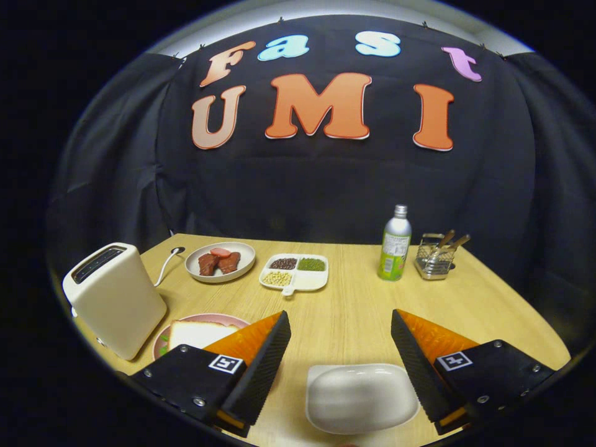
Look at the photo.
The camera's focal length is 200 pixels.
- distant one of the point at (384, 164), the point at (398, 238): The point at (384, 164).
- camera range to the point at (279, 189): 77 centimetres.
- larger camera distance the point at (264, 107) or the point at (433, 244): The point at (264, 107).
- the point at (239, 123) depth from viewpoint: 72 centimetres.
- est. distance the point at (384, 164) to the point at (433, 244): 37 centimetres.
